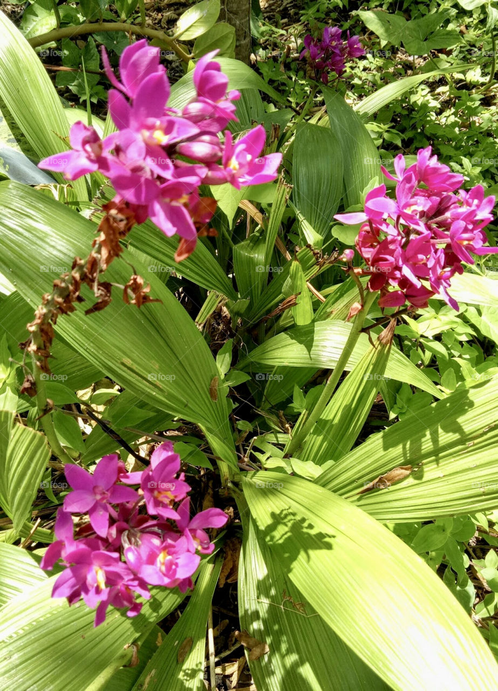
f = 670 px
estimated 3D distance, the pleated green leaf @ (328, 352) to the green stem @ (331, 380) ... 9.1 centimeters.
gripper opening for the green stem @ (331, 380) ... 0.7 centimeters.
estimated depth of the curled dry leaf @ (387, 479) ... 44.6 centimeters.
